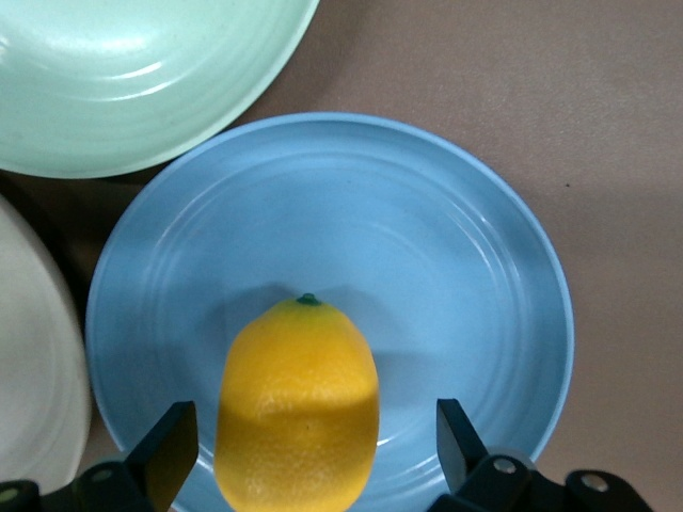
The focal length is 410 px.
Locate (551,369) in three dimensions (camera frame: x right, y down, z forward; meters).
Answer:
(0.085, 0.046, 0.168)

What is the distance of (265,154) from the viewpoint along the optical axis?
5.99 inches

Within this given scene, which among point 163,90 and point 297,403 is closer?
point 297,403

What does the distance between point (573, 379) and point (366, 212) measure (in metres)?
0.128

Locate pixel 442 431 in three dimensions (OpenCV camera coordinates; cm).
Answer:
(3.4, 5.9, 14.1)

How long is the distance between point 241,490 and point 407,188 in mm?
119

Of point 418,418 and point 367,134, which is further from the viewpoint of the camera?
point 418,418

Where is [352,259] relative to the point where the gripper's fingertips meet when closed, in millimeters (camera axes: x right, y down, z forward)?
(14, -59, 11)

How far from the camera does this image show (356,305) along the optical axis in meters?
0.180

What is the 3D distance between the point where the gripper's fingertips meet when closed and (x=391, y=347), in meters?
0.043

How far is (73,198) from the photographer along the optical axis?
0.583ft

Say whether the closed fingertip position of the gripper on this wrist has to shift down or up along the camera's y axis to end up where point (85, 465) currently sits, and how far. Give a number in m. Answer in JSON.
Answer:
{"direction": "down", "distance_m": 0.045}

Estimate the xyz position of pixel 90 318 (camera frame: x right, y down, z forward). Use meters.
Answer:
(-0.098, 0.023, 0.158)

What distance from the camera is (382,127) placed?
0.140 metres

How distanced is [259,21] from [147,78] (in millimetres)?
49

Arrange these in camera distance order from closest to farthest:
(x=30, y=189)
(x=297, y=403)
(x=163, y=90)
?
(x=297, y=403)
(x=163, y=90)
(x=30, y=189)

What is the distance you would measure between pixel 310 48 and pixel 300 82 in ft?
0.044

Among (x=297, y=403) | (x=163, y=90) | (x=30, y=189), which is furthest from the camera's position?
(x=30, y=189)

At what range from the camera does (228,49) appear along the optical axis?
5.92 inches

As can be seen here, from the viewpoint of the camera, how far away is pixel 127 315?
0.545 ft

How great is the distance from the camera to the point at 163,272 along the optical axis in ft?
0.548

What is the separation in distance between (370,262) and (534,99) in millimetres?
94

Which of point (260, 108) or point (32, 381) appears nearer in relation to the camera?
point (260, 108)

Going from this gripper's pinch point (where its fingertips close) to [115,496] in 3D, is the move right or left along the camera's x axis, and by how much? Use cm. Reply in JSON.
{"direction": "left", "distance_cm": 4.2}

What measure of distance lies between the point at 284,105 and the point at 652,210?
0.534 feet

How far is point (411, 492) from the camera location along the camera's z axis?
19.1 cm

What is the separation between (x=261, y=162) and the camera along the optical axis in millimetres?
155
